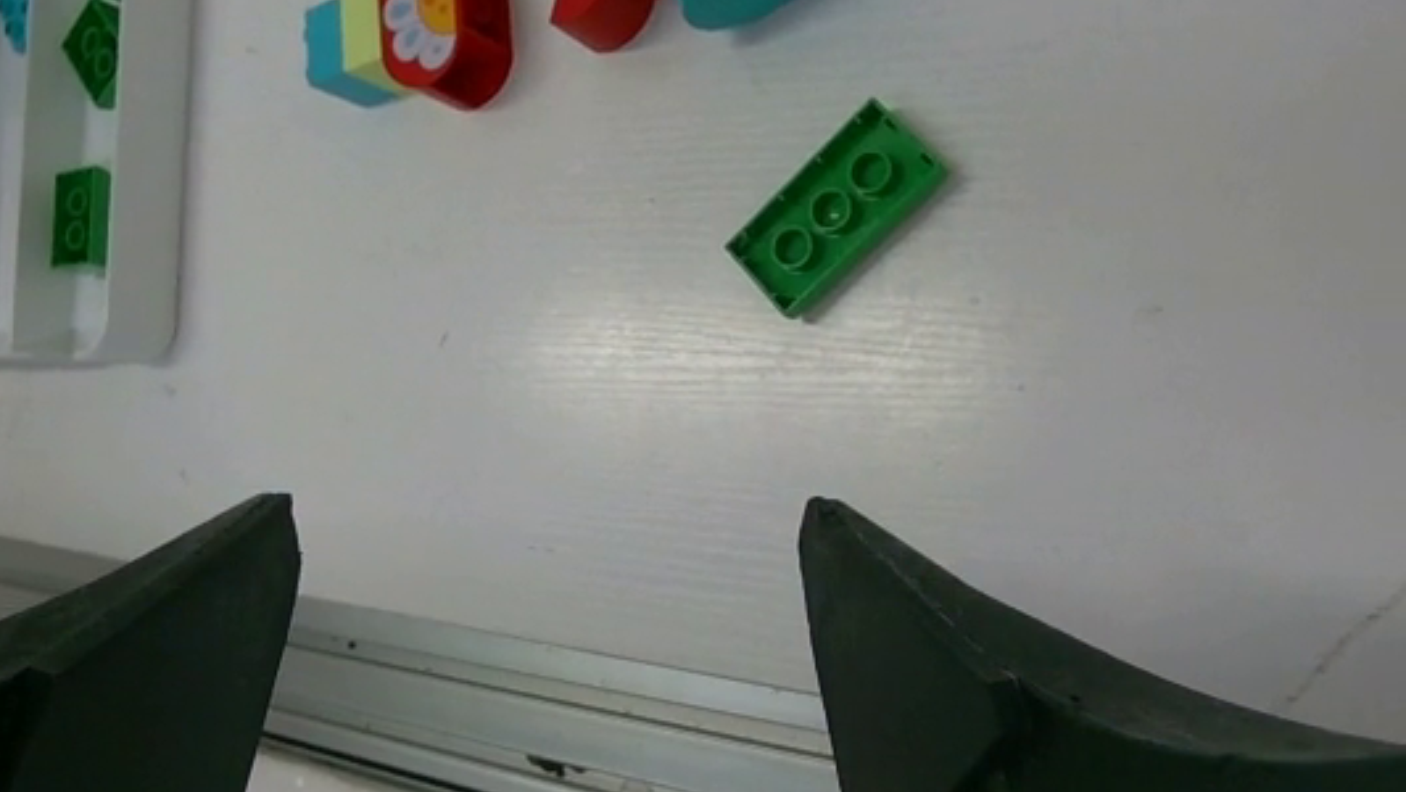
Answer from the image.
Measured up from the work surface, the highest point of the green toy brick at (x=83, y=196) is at 2.4 cm.
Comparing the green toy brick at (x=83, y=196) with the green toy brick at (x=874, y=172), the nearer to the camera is the green toy brick at (x=874, y=172).
